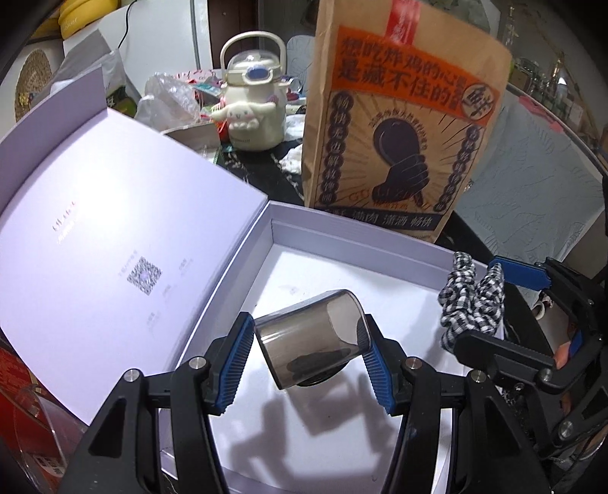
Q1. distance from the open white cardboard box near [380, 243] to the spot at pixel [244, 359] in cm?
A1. 14.5

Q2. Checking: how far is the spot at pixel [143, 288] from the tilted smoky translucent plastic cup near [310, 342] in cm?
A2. 10.8

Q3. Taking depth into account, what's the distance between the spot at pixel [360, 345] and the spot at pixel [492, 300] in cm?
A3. 7.0

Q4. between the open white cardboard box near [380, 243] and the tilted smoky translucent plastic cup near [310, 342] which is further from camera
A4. open white cardboard box

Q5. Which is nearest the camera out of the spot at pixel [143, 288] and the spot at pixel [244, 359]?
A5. spot at pixel [244, 359]

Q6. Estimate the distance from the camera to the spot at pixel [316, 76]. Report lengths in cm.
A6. 12.6

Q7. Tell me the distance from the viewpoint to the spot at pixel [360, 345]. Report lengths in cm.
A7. 9.7

